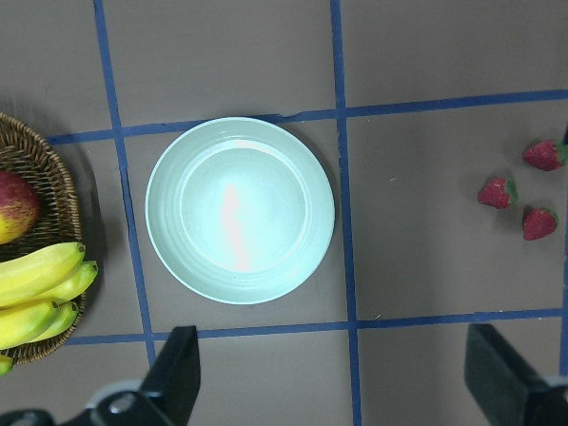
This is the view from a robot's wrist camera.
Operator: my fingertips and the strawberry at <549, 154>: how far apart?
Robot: Approximately 375mm.
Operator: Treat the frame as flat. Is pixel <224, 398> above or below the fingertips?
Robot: Below.
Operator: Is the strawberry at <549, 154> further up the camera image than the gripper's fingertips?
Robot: Yes.
